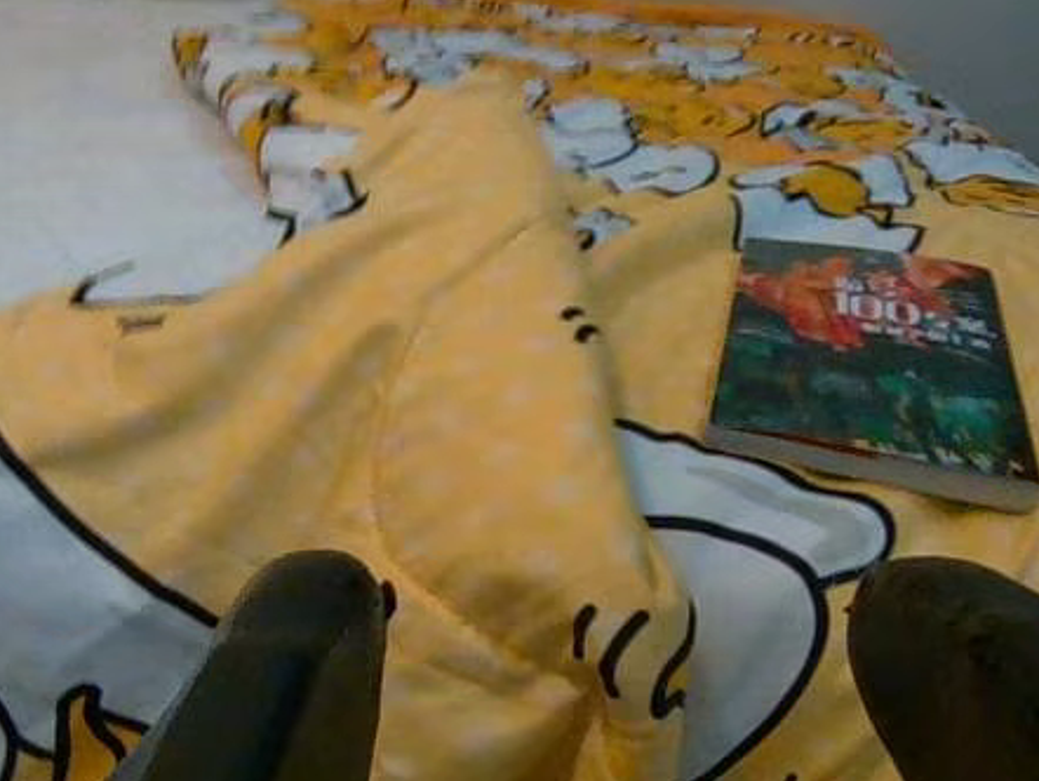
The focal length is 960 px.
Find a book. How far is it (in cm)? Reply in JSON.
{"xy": [866, 365], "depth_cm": 44.4}
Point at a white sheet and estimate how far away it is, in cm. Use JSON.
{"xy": [8, 142], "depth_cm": 68.8}
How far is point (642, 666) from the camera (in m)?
0.296
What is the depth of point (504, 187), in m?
0.468
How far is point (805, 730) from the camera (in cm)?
36.7
